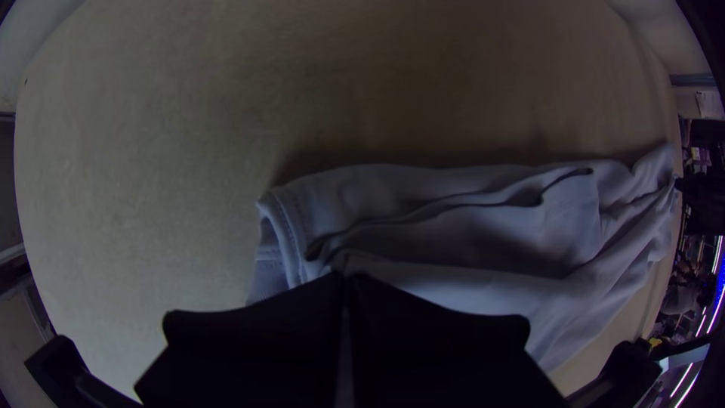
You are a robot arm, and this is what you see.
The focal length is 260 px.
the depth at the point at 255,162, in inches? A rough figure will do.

Depth: 4 in.

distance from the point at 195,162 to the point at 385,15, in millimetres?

I get 121 mm.

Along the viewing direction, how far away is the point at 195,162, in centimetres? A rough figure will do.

Its depth is about 11 cm.

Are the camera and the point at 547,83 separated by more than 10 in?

no

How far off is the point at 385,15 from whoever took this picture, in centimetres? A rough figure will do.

Estimated at 11 cm.

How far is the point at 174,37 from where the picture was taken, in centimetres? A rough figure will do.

Maybe 10 cm.

